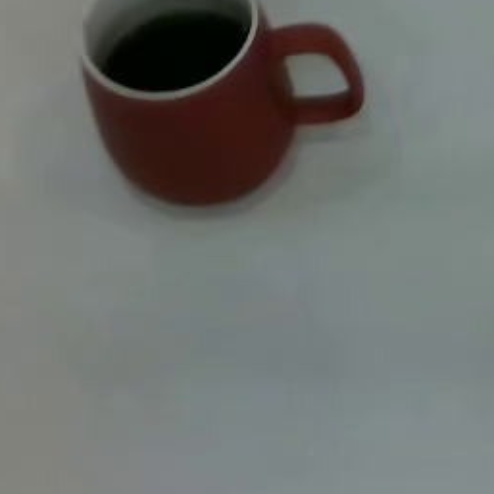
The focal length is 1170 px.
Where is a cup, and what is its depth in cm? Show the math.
Position in the image: (191, 116)
Endpoints: (105, 146), (269, 21)
Size in pixels = √((269 - 105)² + (146 - 21)²) = 206 px
Real size ≈ 9.7 cm
Distance from the camera = focal length · real size / size in pixels = 1170 · 9.7 / 206 = 55.1 cm
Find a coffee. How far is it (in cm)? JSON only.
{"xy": [175, 54], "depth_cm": 56.3}
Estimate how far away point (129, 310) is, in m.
0.548
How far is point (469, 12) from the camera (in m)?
0.631
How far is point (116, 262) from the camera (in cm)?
56.1
